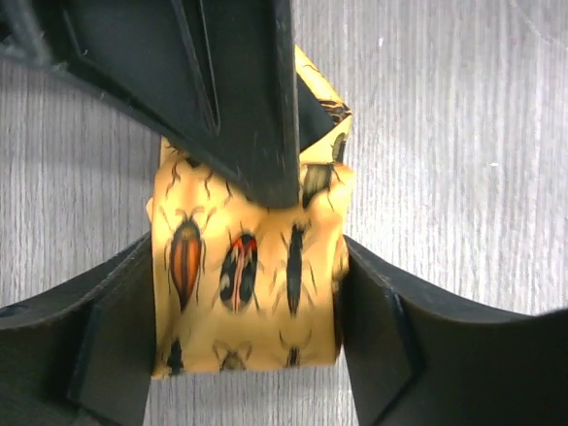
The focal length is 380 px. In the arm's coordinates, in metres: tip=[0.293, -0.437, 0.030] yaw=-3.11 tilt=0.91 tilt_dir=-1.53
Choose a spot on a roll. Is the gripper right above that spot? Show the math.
Roll: pixel (243, 271)
Going straight down, the gripper lands at: (249, 241)
Error right in the picture ~ -0.001 m
Error up in the picture ~ -0.005 m
Picture right, in the arm's axes = (cos(yaw), sin(yaw)) = (cos(-3.11), sin(-3.11)) = (-1.000, -0.032)
Picture up, in the arm's axes = (-sin(yaw), cos(yaw)) = (0.032, -1.000)
Move = error right * picture right + error up * picture up = -0.001 * (-1.000, -0.032) + (-0.005) * (0.032, -1.000) = (0.001, 0.005) m
New position = tip + move = (0.293, -0.437) + (0.001, 0.005) = (0.294, -0.432) m
Length of the move = sqrt(0.001**2 + 0.005**2) = 0.005 m
Lined up (within 0.02 m)? 0.005 < 0.02, so yes
